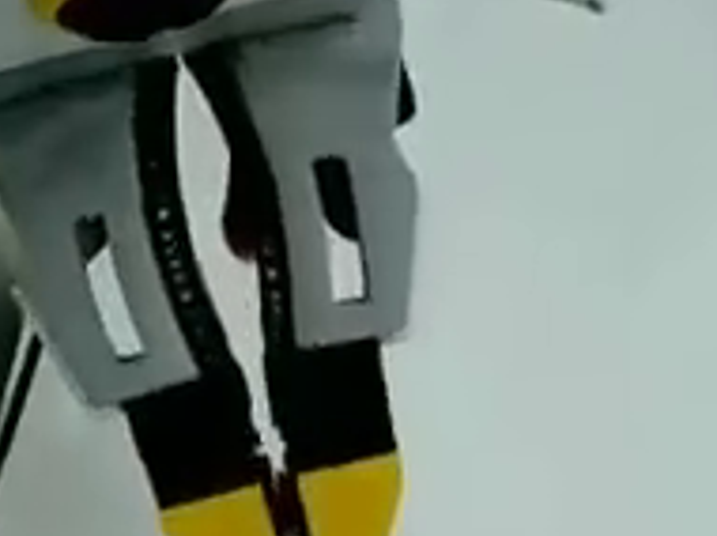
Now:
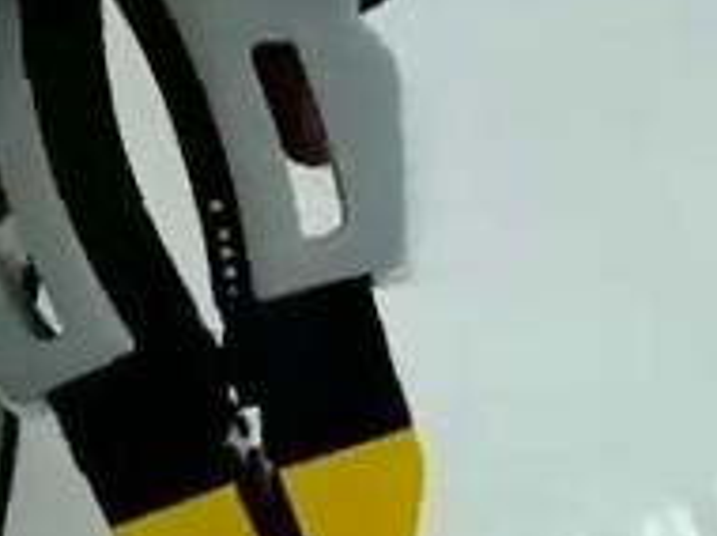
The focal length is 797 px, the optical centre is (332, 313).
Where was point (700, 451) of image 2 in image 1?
[631, 531]
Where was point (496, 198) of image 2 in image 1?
[476, 285]
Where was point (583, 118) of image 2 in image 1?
[566, 226]
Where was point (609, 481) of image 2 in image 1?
out of view
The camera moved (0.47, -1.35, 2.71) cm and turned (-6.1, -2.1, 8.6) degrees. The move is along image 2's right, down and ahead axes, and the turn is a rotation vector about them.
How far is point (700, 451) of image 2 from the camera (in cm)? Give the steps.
In image 1: (631, 531)
Lens distortion: too large to triangulate
Depth: about 25.2 cm
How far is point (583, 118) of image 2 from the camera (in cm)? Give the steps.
In image 1: (566, 226)
Lens distortion: too large to triangulate
Depth: about 39.2 cm
